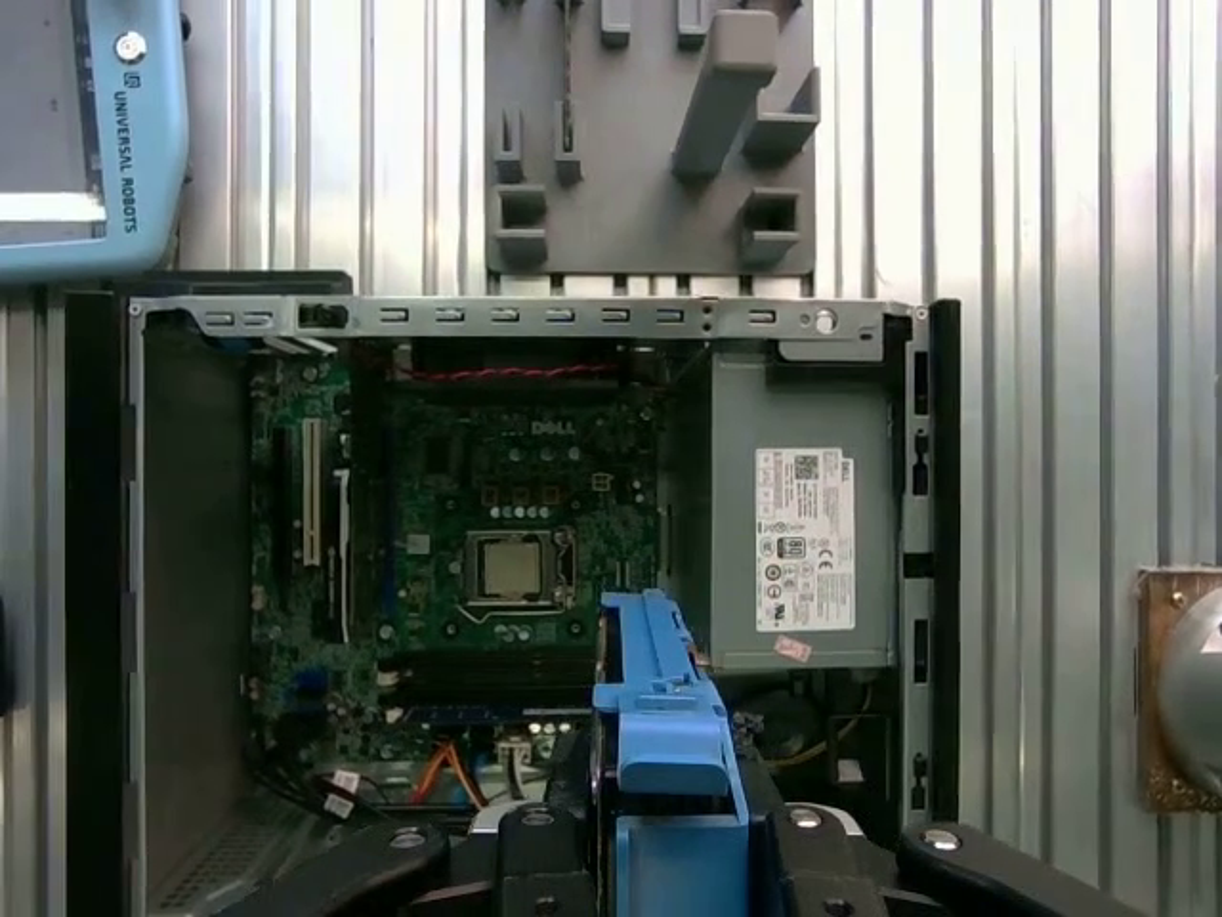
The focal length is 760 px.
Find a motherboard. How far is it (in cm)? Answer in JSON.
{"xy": [443, 524], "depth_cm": 45.4}
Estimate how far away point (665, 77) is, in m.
0.467
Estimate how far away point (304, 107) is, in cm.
46.5
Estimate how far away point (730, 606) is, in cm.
32.1
